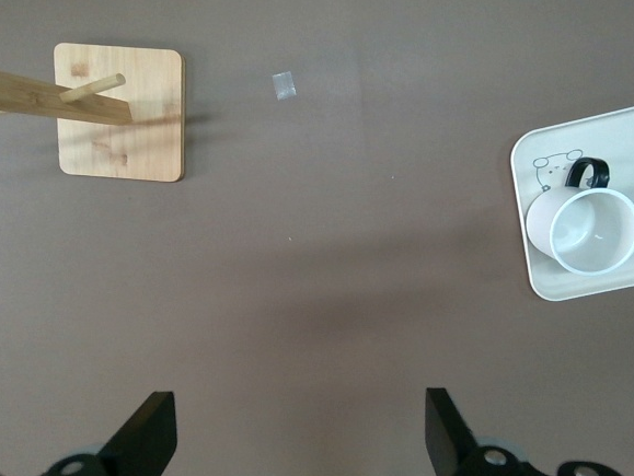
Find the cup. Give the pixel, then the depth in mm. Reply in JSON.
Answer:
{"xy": [595, 229], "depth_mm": 502}

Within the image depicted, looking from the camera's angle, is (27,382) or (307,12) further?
(27,382)

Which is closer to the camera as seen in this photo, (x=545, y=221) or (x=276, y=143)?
(x=545, y=221)

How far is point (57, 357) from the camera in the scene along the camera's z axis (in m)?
0.613

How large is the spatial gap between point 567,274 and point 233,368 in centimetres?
46.0

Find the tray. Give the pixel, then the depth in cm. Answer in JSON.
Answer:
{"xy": [633, 136], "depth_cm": 49.3}

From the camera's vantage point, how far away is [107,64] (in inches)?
20.61

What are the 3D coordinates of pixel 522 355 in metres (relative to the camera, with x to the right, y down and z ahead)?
(0.274, 0.156, 0.553)

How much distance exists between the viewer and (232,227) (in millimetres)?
557

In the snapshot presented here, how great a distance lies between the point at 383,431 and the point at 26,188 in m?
0.587

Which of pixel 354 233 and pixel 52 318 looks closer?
pixel 354 233

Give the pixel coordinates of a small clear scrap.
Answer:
[284, 84]

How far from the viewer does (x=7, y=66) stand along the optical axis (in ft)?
1.787

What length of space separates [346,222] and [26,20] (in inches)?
18.45

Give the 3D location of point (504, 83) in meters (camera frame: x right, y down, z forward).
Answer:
(0.223, -0.184, 0.497)

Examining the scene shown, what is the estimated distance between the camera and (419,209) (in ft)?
1.745

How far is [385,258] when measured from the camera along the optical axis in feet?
1.793

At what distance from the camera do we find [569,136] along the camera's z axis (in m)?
0.499

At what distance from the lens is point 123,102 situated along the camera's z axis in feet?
1.710

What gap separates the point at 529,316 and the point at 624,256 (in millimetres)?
142
